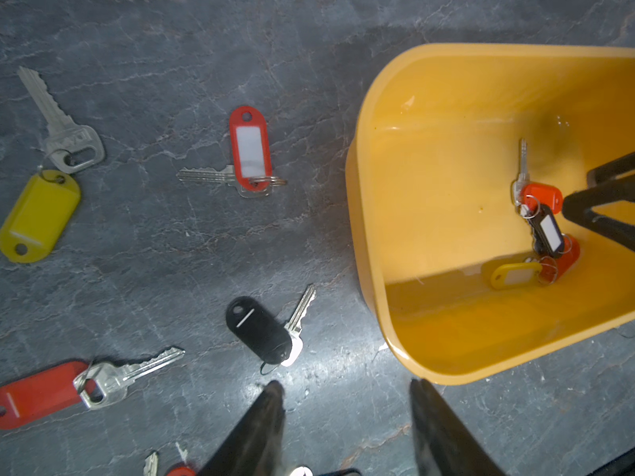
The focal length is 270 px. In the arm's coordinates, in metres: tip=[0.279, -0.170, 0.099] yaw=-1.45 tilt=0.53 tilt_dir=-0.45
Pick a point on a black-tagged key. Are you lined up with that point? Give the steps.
Black-tagged key: pixel (250, 321)
Going straight down, the gripper lands at: (306, 314)
Gap right in the image ~ -0.036 m
Gap up in the image ~ -0.001 m
Image right, in the arm's axes = (cos(yaw), sin(yaw)) = (cos(-1.45), sin(-1.45)) = (0.121, -0.993)
Image up, in the arm's axes = (-sin(yaw), cos(yaw)) = (0.993, 0.121)
Move = gap right * image right + gap up * image up = -0.036 * (0.121, -0.993) + (-0.001) * (0.993, 0.121) = (-0.005, 0.036) m
Target = tip + move = (0.279, -0.170) + (-0.005, 0.036) = (0.274, -0.134) m
Length of the move = sqrt((-0.005)**2 + 0.036**2) = 0.036 m
Lined up (within 0.02 m)? 0.036 >= 0.02, so no
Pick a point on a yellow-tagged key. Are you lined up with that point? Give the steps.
Yellow-tagged key: pixel (49, 199)
Going straight down, the gripper lands at: (306, 314)
Gap right in the image ~ -0.134 m
Gap up in the image ~ 0.071 m
Image right, in the arm's axes = (cos(yaw), sin(yaw)) = (cos(-1.45), sin(-1.45)) = (0.121, -0.993)
Image up, in the arm's axes = (-sin(yaw), cos(yaw)) = (0.993, 0.121)
Move = gap right * image right + gap up * image up = -0.134 * (0.121, -0.993) + 0.071 * (0.993, 0.121) = (0.054, 0.142) m
Target = tip + move = (0.279, -0.170) + (0.054, 0.142) = (0.333, -0.028) m
Length of the move = sqrt(0.054**2 + 0.142**2) = 0.152 m
Lined up (within 0.02 m)? 0.152 >= 0.02, so no
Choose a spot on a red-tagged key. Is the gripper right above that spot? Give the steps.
Red-tagged key: pixel (546, 194)
Going straight down, the gripper lands at: (306, 314)
Gap right in the image ~ 0.203 m
Gap up in the image ~ 0.082 m
Image right, in the arm's axes = (cos(yaw), sin(yaw)) = (cos(-1.45), sin(-1.45)) = (0.121, -0.993)
Image up, in the arm's axes = (-sin(yaw), cos(yaw)) = (0.993, 0.121)
Move = gap right * image right + gap up * image up = 0.203 * (0.121, -0.993) + 0.082 * (0.993, 0.121) = (0.106, -0.192) m
Target = tip + move = (0.279, -0.170) + (0.106, -0.192) = (0.385, -0.362) m
Length of the move = sqrt(0.106**2 + (-0.192)**2) = 0.219 m
Lined up (within 0.02 m)? 0.219 >= 0.02, so no
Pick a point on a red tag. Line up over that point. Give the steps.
Red tag: pixel (247, 124)
Going straight down, the gripper lands at: (306, 314)
Gap right in the image ~ -0.035 m
Gap up in the image ~ 0.116 m
Image right, in the arm's axes = (cos(yaw), sin(yaw)) = (cos(-1.45), sin(-1.45)) = (0.121, -0.993)
Image up, in the arm's axes = (-sin(yaw), cos(yaw)) = (0.993, 0.121)
Move = gap right * image right + gap up * image up = -0.035 * (0.121, -0.993) + 0.116 * (0.993, 0.121) = (0.111, 0.049) m
Target = tip + move = (0.279, -0.170) + (0.111, 0.049) = (0.390, -0.121) m
Length of the move = sqrt(0.111**2 + 0.049**2) = 0.121 m
Lined up before moving (within 0.02 m)? 0.121 >= 0.02, so no
